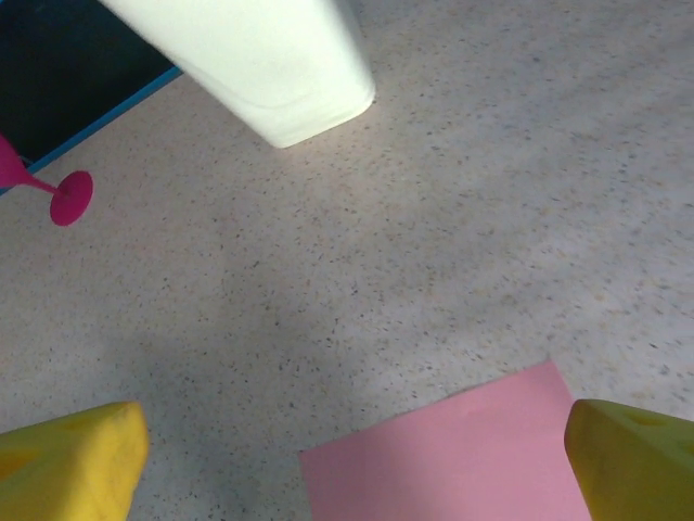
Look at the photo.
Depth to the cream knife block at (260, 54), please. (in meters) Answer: 0.303 m.
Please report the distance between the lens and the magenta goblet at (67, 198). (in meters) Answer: 0.526 m.
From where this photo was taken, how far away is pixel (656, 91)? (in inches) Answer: 11.5 in.
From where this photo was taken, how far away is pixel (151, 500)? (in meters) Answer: 0.361 m.
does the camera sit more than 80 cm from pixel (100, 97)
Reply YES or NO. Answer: NO.
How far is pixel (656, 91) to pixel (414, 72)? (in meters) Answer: 0.185 m.
